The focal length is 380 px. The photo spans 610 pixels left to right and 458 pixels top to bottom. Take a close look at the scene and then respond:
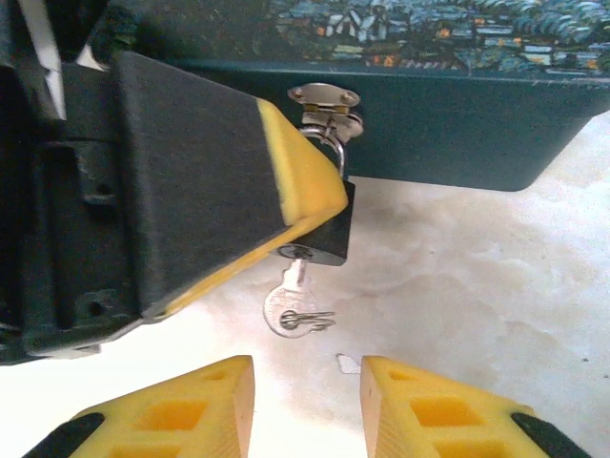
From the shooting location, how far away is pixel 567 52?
9.8cm

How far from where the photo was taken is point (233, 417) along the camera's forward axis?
0.069 meters

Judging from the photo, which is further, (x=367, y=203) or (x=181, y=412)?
(x=367, y=203)

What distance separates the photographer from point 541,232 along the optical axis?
156 mm

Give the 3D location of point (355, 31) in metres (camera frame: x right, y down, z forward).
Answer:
(0.015, -0.060, 0.111)

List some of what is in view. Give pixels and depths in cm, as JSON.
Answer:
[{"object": "small padlock", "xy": [338, 234], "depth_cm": 12.2}]

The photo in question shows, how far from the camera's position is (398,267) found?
16.2 cm

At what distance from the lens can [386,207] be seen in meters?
0.171

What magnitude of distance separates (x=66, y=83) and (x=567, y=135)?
0.457 ft

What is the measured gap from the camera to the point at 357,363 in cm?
15.4

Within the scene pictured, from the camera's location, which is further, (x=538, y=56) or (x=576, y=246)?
(x=576, y=246)

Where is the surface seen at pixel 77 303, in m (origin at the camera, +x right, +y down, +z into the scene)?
(-0.043, 0.013, 0.071)

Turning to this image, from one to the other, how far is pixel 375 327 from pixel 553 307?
7.0 centimetres

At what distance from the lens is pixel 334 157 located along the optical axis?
0.475ft

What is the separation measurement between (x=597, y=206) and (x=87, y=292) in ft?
0.608

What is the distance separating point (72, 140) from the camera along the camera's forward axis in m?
0.077

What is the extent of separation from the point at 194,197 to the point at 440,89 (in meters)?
0.076

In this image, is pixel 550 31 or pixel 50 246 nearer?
pixel 50 246
